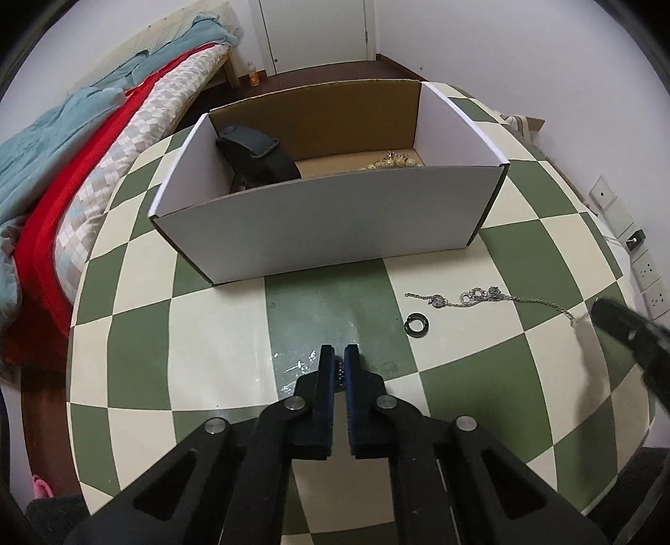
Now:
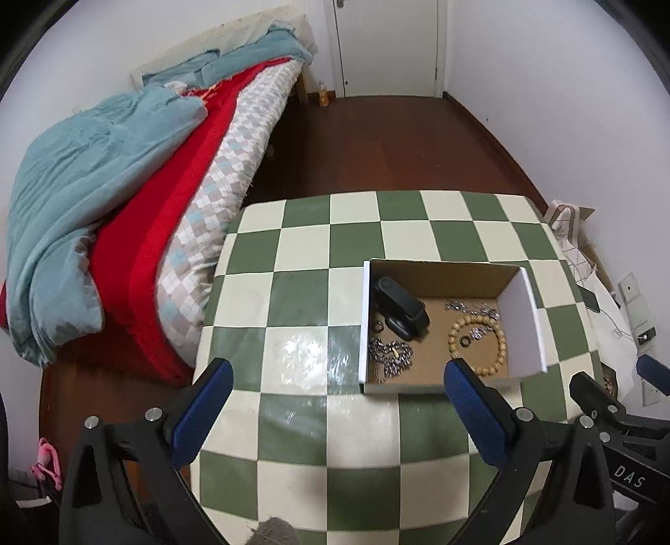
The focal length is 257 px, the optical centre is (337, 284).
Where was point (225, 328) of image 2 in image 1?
[97, 258]
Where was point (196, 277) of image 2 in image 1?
[88, 225]
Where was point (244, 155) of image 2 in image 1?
[153, 120]
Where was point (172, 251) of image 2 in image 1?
[71, 209]
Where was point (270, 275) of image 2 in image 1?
[143, 194]
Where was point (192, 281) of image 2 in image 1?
[84, 230]
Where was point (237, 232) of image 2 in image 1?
[127, 173]
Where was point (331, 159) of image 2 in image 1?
hidden
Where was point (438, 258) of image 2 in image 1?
hidden
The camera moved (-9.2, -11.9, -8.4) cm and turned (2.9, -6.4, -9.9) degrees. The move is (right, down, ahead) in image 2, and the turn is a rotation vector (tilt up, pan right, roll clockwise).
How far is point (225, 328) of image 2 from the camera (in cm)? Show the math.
Same point in image 1: (97, 258)
Lens distortion: too large to triangulate
Depth by eye ≈ 30.5 cm
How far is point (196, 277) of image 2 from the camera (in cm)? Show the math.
Same point in image 1: (88, 225)
Lens distortion: too large to triangulate
Depth by eye ≈ 35.7 cm
